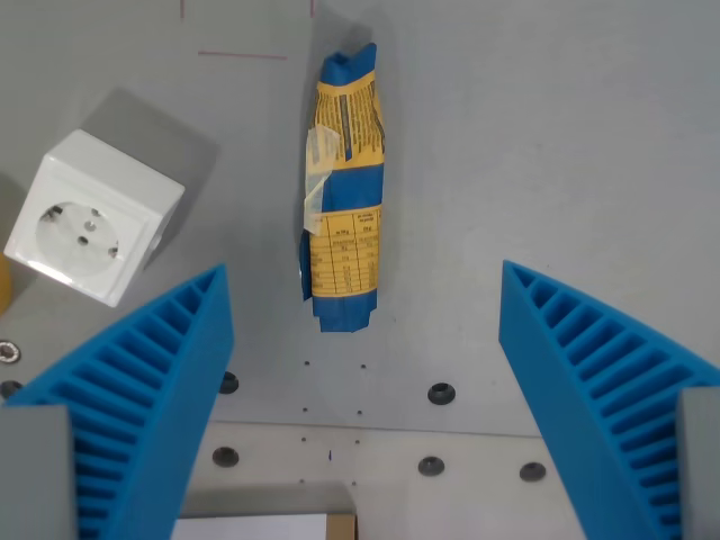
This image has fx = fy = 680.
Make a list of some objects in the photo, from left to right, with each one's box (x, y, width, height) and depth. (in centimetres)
1. yellow round object: [0, 253, 11, 62], 39.7 cm
2. metal nut: [0, 341, 21, 22], 42.8 cm
3. white power socket: [4, 130, 180, 177], 35.3 cm
4. blue yellow snack wrapper: [300, 44, 85, 288], 36.6 cm

